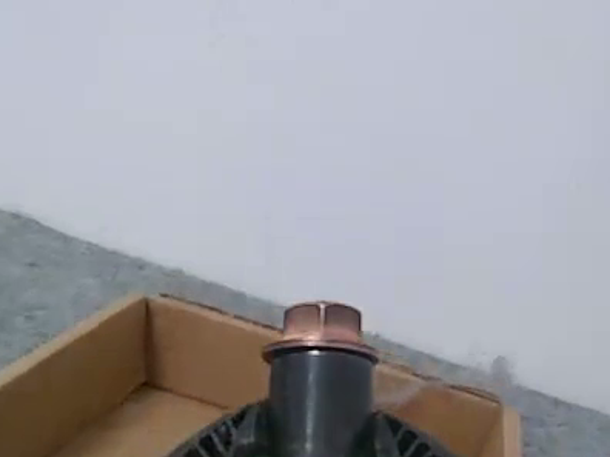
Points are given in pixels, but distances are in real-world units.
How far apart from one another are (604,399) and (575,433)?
44 millimetres

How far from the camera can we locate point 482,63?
0.338 meters

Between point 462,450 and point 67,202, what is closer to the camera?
point 462,450

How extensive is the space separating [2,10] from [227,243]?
0.177m

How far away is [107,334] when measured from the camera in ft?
0.832

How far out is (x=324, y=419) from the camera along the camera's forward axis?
0.111 m

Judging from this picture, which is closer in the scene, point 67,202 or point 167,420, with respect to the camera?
point 167,420

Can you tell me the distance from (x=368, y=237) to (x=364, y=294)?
0.033m

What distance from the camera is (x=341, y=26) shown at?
1.168 feet

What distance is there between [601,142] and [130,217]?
26.1cm

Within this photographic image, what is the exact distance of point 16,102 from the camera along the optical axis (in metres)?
0.420

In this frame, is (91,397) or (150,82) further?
(150,82)

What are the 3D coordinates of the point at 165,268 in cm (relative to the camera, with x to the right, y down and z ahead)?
(-8.1, 2.4, 41.4)

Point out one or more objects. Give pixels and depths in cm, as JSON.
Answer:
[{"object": "black sleeve", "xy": [318, 406], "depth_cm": 11.2}]

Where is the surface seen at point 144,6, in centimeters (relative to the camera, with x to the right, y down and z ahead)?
(-8.4, -11.6, 38.5)

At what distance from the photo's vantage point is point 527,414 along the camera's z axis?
33.3 cm

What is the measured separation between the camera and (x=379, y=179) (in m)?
0.366

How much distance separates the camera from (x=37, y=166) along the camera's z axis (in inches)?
16.76
